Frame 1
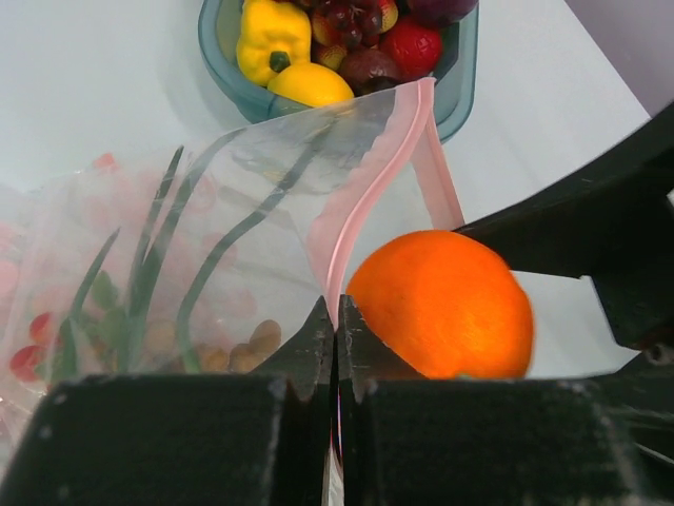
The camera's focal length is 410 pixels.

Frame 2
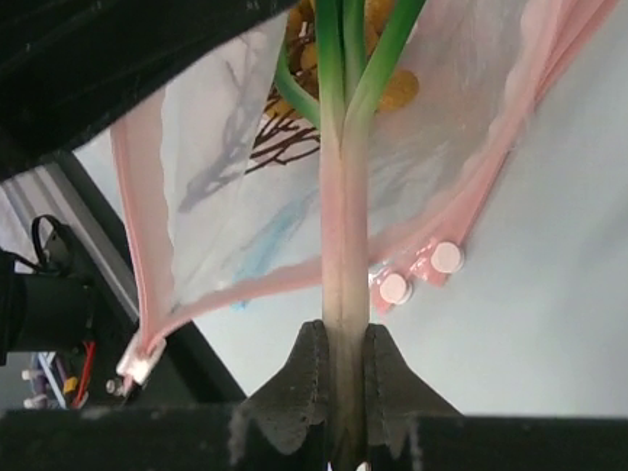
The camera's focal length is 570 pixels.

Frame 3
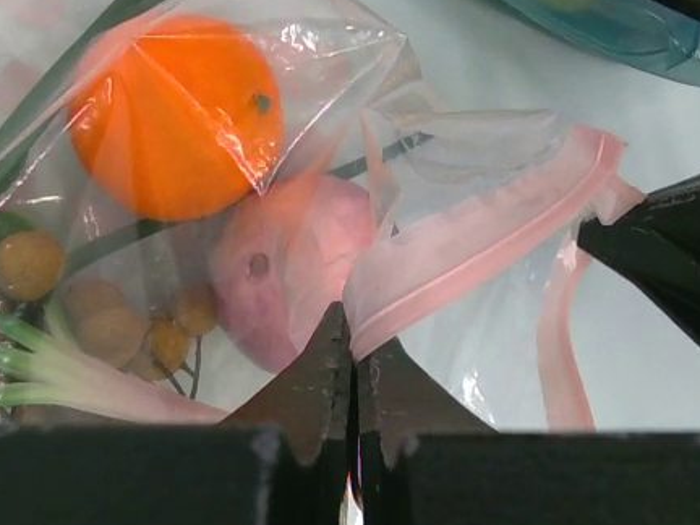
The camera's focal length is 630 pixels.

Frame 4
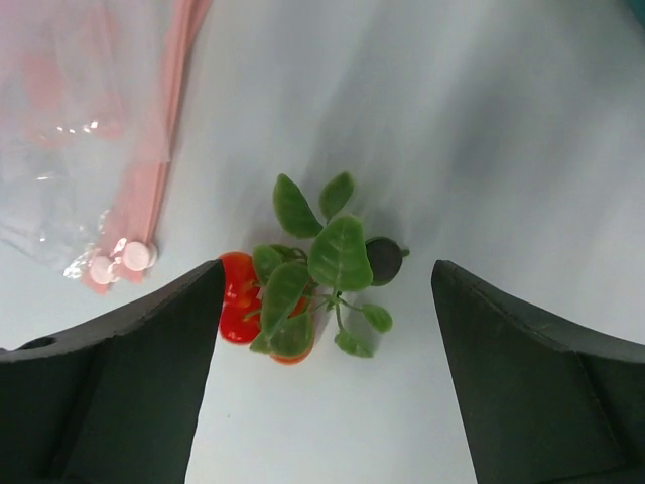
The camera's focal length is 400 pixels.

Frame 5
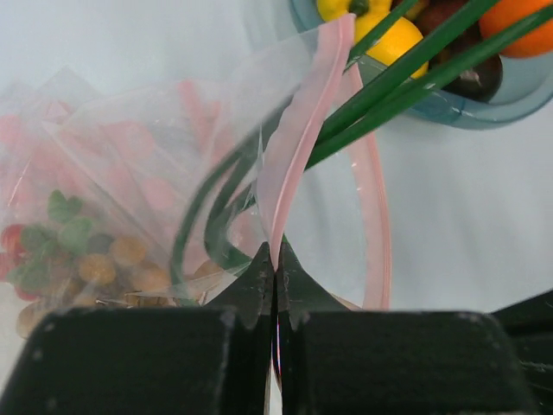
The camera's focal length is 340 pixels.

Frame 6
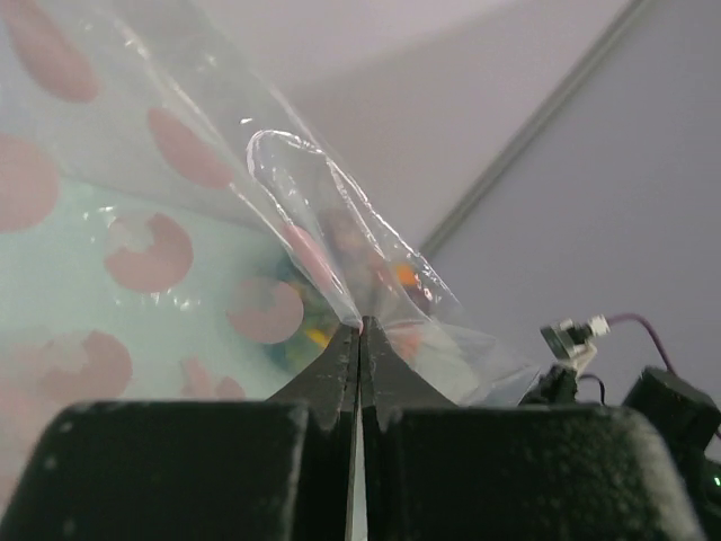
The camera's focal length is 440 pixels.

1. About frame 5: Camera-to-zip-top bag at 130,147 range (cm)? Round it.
32
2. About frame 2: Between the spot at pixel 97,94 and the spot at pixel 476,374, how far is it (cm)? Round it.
23
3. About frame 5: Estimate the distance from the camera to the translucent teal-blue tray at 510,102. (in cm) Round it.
27
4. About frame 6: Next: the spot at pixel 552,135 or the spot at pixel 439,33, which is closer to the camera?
spot at pixel 439,33
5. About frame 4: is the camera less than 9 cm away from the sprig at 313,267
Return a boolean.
false
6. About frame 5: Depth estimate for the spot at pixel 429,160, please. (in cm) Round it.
33
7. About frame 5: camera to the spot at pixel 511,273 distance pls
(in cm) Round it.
32
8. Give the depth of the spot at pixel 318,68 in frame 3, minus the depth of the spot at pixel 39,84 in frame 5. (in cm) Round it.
-4
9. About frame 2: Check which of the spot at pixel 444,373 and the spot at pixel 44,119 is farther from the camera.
spot at pixel 444,373
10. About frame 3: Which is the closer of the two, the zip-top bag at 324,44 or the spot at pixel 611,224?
spot at pixel 611,224
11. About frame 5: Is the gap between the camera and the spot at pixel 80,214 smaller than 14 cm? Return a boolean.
false
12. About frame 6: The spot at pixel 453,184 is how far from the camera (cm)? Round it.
97
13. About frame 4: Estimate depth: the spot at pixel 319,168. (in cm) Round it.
19
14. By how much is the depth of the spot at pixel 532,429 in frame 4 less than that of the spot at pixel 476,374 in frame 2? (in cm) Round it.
21
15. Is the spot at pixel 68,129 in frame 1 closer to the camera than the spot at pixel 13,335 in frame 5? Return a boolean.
false
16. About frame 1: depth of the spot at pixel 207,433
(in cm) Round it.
3
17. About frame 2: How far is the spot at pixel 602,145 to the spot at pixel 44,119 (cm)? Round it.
24
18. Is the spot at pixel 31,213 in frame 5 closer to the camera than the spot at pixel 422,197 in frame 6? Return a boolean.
true
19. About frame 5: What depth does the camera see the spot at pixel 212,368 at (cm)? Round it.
3
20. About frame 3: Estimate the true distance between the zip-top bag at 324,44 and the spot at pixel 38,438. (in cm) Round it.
26
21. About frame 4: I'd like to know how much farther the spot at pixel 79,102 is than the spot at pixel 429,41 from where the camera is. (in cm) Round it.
4
